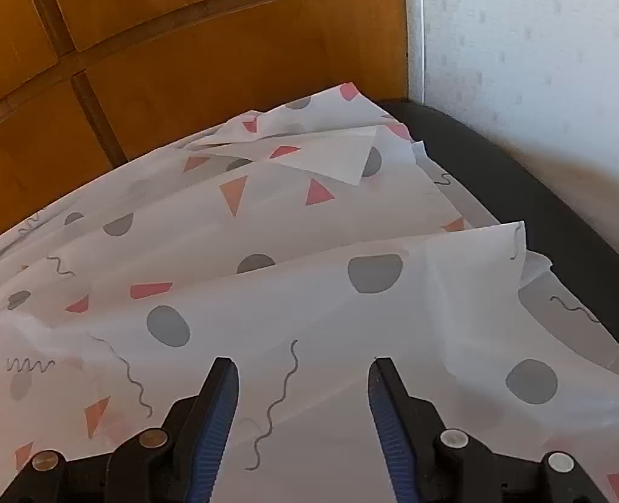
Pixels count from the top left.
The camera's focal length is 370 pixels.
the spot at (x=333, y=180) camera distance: 31 cm
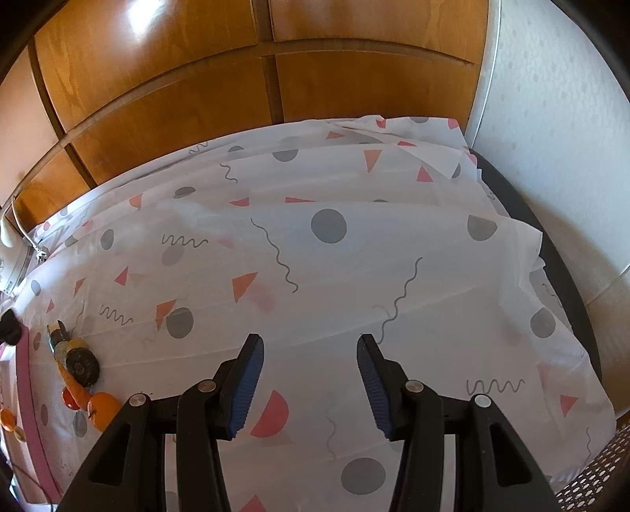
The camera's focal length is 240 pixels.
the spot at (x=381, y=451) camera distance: 13 cm
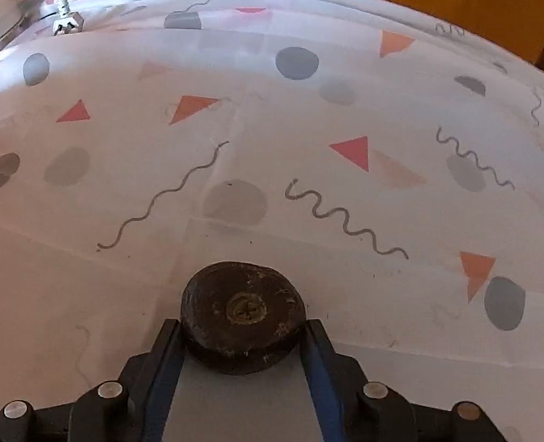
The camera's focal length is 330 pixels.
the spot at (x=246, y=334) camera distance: 10 cm
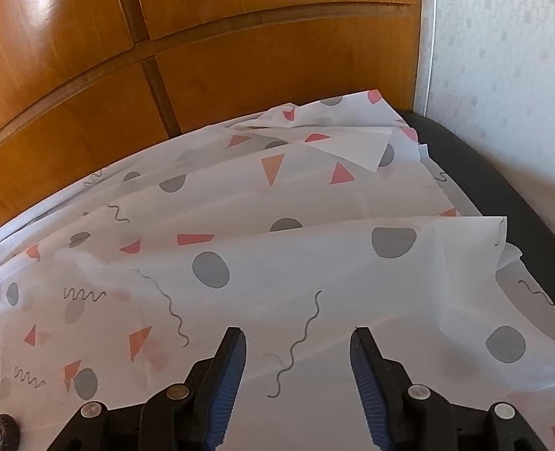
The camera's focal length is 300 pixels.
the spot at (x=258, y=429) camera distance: 16 cm
